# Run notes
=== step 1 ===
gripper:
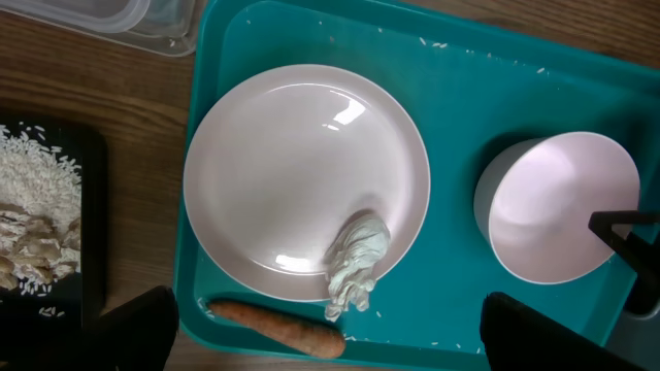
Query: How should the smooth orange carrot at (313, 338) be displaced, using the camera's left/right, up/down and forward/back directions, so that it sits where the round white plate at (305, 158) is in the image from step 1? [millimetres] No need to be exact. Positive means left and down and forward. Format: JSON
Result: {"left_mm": 4, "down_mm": -153, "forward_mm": -23}
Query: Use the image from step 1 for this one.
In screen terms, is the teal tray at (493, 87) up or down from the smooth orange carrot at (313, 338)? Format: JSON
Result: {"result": "up"}
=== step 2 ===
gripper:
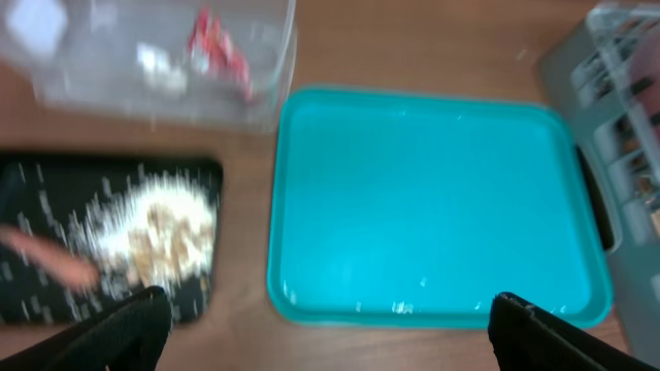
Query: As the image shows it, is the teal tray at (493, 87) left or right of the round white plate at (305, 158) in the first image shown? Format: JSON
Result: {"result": "right"}
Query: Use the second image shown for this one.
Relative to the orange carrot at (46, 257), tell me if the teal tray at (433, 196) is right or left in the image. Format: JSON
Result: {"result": "right"}
